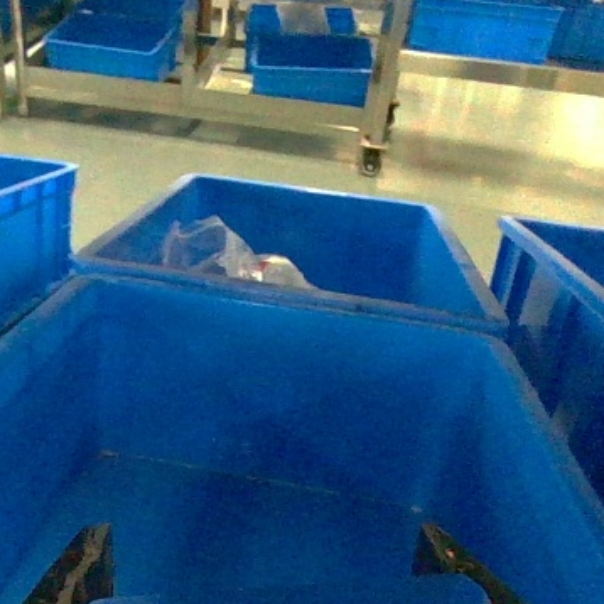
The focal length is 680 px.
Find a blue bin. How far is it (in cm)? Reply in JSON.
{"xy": [424, 265], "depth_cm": 82.5}
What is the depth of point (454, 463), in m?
0.499
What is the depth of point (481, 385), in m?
0.474
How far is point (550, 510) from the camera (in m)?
0.332
